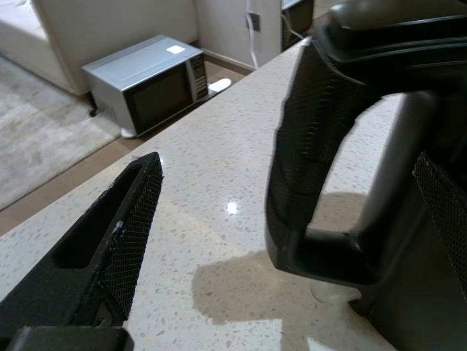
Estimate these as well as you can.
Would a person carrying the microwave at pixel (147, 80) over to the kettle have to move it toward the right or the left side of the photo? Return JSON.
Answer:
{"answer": "right"}
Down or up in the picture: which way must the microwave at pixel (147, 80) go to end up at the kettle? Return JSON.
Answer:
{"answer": "down"}
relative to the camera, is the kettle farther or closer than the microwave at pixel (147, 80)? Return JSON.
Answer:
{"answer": "closer"}
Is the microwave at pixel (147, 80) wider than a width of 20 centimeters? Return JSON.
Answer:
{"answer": true}
